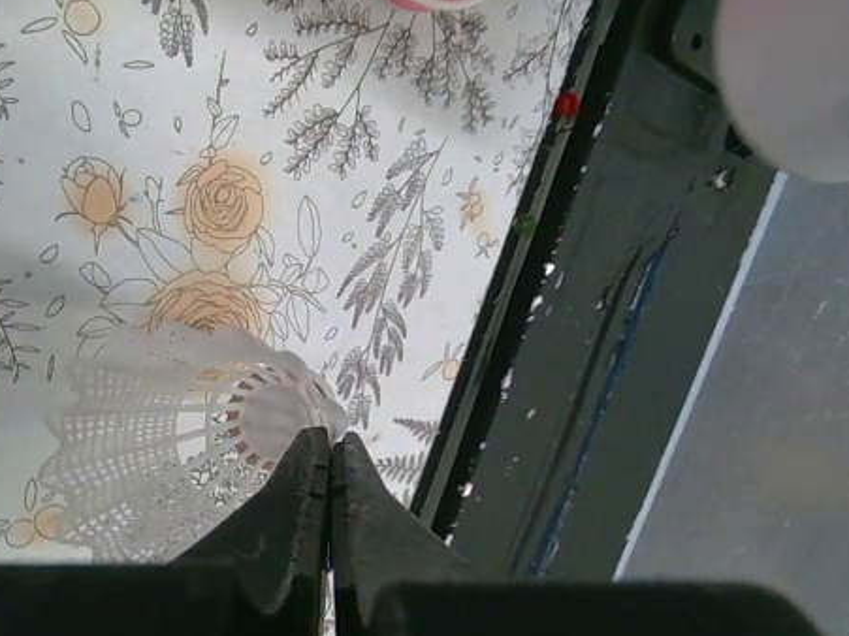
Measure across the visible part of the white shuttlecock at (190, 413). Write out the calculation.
Physical size: about 8.4 cm
Edge pixels: (66, 502), (277, 352)
Size in pixels = sqrt((277 - 66)^2 + (502 - 352)^2) = 259 px
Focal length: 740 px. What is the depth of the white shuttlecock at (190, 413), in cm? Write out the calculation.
Distance from the camera = focal length * physical size / size in pixels = 740 * 8.4 / 259 = 24.0 cm
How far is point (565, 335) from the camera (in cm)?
31.6
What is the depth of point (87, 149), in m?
0.206
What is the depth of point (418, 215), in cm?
26.4
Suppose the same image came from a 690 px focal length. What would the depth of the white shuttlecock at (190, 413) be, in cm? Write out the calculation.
Distance from the camera = focal length * physical size / size in pixels = 690 * 8.4 / 259 = 22.4 cm
